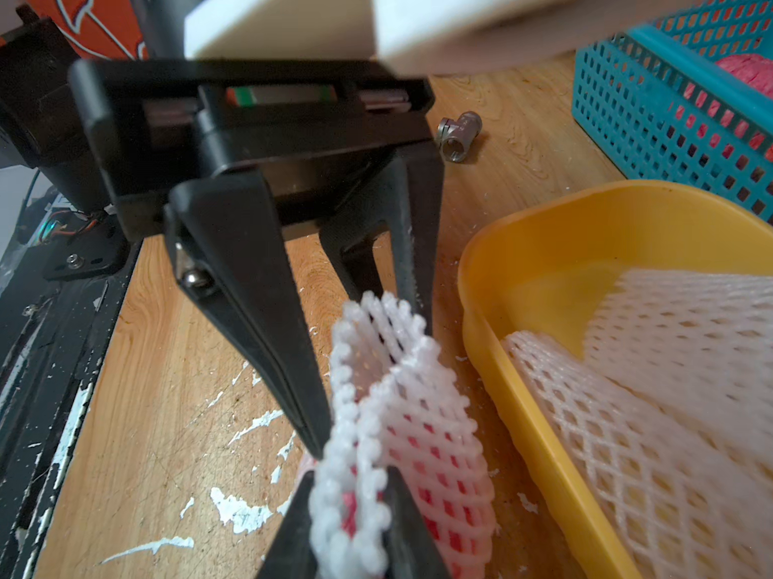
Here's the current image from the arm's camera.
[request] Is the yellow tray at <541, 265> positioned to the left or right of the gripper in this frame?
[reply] right
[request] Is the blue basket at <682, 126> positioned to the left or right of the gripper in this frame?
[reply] right
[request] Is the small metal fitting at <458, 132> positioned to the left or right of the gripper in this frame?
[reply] right
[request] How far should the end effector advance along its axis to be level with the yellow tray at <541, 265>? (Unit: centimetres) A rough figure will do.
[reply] 16 centimetres
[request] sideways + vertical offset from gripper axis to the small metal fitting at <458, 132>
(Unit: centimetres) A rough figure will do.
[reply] 10 centimetres right; 7 centimetres up
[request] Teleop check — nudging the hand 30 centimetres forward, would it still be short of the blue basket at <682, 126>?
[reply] nope
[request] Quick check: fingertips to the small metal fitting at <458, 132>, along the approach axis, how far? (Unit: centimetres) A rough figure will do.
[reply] 30 centimetres
